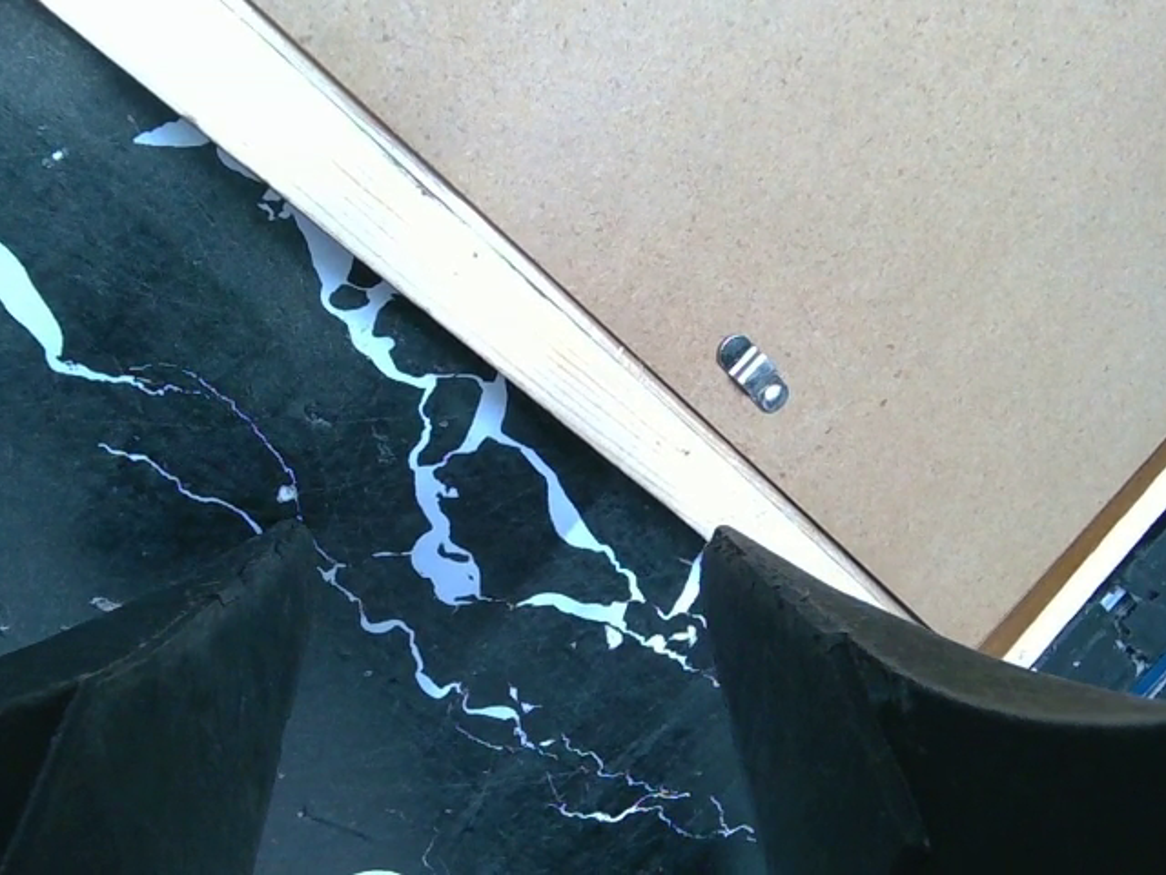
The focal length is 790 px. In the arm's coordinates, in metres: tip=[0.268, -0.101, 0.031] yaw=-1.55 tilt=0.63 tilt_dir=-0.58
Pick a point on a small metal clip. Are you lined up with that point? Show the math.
Small metal clip: at (744, 360)
Spot straight below the gripper: (477, 505)
Error right in the image ≈ 0.054 m
Error up in the image ≈ 0.029 m
Image right, in the arm's axes = (cos(yaw), sin(yaw)) = (cos(-1.55), sin(-1.55)) = (0.021, -1.000)
Image up, in the arm's axes = (-sin(yaw), cos(yaw)) = (1.000, 0.021)
Move = error right × image right + error up × image up = 0.054 × (0.021, -1.000) + 0.029 × (1.000, 0.021) = (0.030, -0.053) m
New position = tip + move = (0.268, -0.101) + (0.030, -0.053) = (0.298, -0.154) m
Distance to move = √(0.030² + (-0.053)²) = 0.061 m
Lined up (within 0.02 m)? 0.061 ≥ 0.02, so no
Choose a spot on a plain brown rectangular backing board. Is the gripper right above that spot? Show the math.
Plain brown rectangular backing board: at (953, 192)
Spot straight below the gripper: (477, 505)
Error right in the image ≈ 0.104 m
Error up in the image ≈ 0.061 m
Image right, in the arm's axes = (cos(yaw), sin(yaw)) = (cos(-1.55), sin(-1.55)) = (0.021, -1.000)
Image up, in the arm's axes = (-sin(yaw), cos(yaw)) = (1.000, 0.021)
Move = error right × image right + error up × image up = 0.104 × (0.021, -1.000) + 0.061 × (1.000, 0.021) = (0.063, -0.103) m
New position = tip + move = (0.268, -0.101) + (0.063, -0.103) = (0.331, -0.204) m
Distance to move = √(0.063² + (-0.103)²) = 0.121 m
Lined up (within 0.02 m)? 0.121 ≥ 0.02, so no
